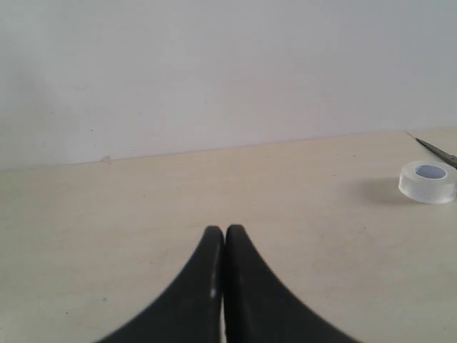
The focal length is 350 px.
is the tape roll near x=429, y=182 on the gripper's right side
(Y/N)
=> Y.
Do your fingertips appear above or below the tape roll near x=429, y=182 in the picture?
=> Below.
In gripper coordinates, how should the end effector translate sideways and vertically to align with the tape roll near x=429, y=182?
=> Right 263 mm / down 119 mm.
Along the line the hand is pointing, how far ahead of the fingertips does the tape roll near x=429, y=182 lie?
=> 311 mm.
